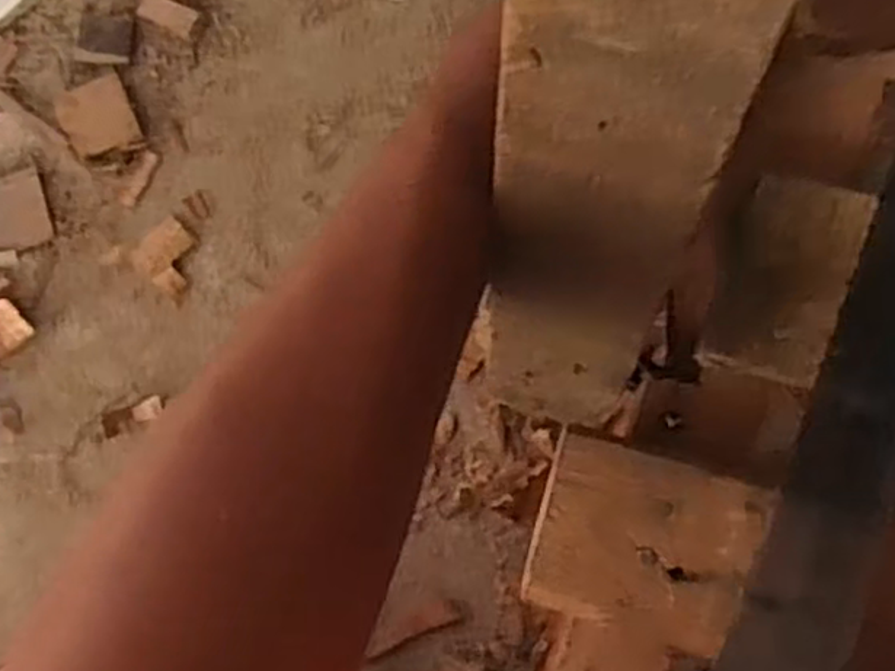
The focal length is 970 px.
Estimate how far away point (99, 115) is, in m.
0.531
